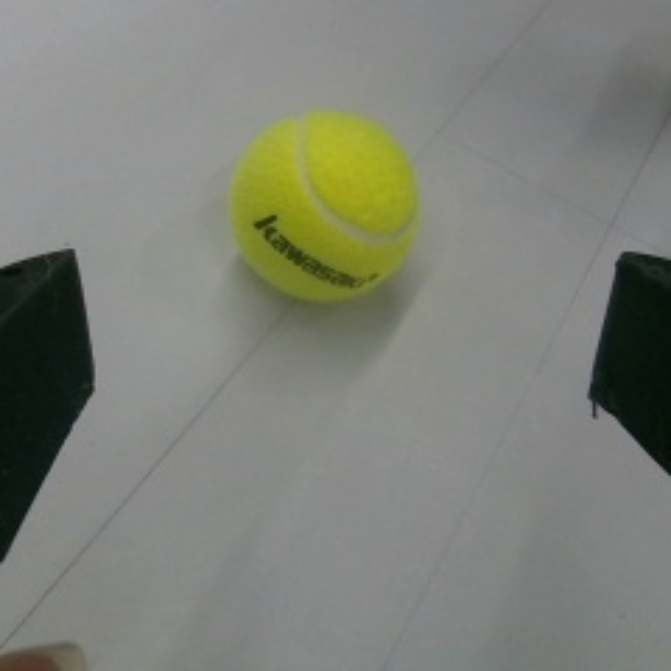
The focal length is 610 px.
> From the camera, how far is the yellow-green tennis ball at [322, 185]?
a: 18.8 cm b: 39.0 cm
a
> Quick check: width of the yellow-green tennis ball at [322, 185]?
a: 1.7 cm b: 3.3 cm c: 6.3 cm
c
